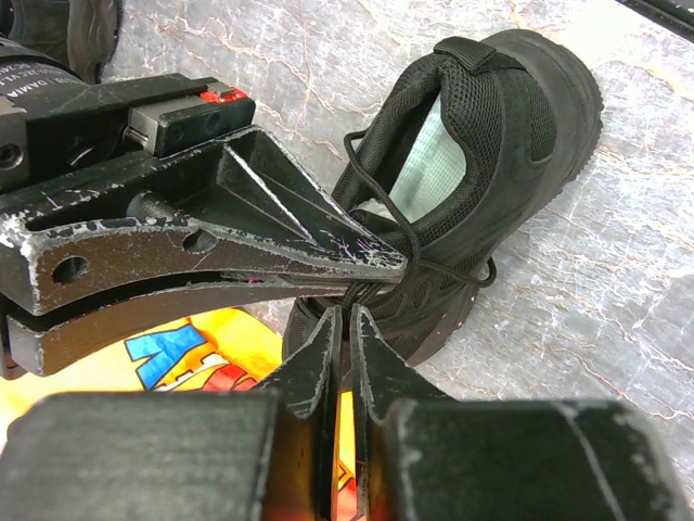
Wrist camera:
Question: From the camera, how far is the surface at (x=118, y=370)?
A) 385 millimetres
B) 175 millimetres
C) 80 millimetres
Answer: A

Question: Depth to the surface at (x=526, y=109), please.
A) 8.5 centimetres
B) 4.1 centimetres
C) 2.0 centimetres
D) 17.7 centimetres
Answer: D

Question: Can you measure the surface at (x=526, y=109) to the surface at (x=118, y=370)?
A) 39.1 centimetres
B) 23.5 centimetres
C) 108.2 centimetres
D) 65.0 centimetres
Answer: A

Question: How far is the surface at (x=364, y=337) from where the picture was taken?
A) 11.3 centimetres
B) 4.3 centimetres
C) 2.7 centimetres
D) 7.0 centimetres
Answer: A

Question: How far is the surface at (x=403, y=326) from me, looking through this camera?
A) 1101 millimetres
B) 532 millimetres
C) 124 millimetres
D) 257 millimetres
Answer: D

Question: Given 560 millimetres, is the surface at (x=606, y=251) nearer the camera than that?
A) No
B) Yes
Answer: B

